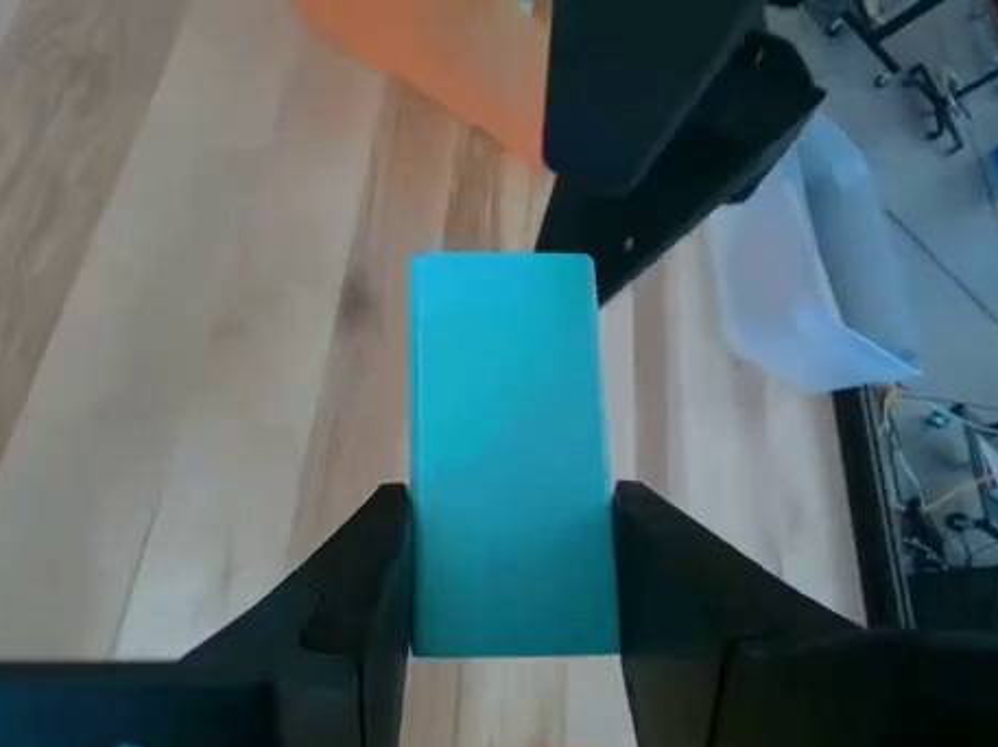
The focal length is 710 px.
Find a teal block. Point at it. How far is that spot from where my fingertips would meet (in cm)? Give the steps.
Where the fingertips would meet: pixel (488, 519), depth ≈ 10.9 cm
Teal block: pixel (512, 446), depth ≈ 10.1 cm
Ahead = object depth − fingertip depth = 10.1 − 10.9 = -0.8 cm
Right of the fingertips ≈ 0.3 cm
Down from the fingertips ≈ -1.2 cm
Total distance = √(ahead² + right² + down²) = √((-0.8)² + 0.3² + (-1.2)²) = 1.5 cm
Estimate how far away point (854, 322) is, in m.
0.493
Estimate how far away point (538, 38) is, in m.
0.304
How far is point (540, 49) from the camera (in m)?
0.308
